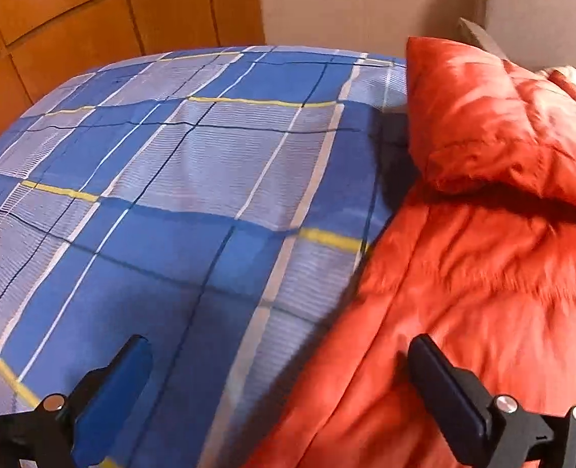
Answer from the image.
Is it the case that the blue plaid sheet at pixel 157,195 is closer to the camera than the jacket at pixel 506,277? No.
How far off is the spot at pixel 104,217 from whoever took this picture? 217 mm.
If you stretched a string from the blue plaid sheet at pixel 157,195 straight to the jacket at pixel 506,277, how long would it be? 234 mm.
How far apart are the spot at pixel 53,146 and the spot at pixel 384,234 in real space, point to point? 414 mm.
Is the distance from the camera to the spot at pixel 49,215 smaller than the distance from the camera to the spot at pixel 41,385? No.
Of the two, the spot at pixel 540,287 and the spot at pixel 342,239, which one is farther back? The spot at pixel 342,239.
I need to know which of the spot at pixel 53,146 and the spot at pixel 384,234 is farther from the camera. The spot at pixel 53,146.
